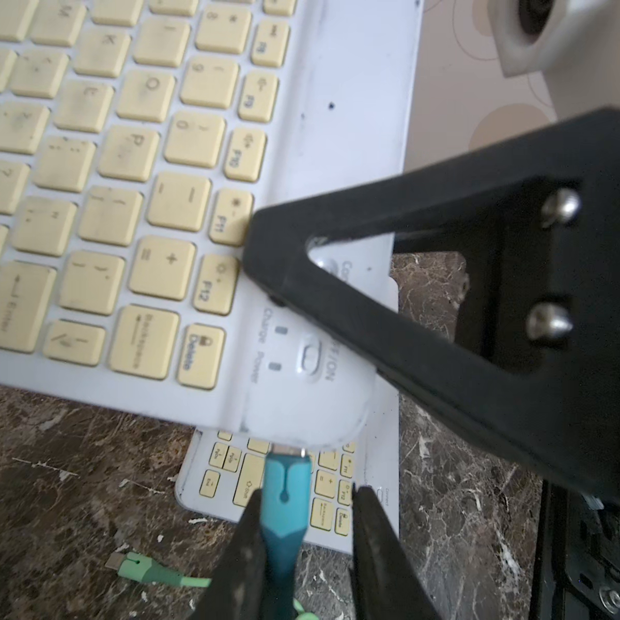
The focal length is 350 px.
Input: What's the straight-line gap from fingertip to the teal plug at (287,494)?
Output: 25 mm
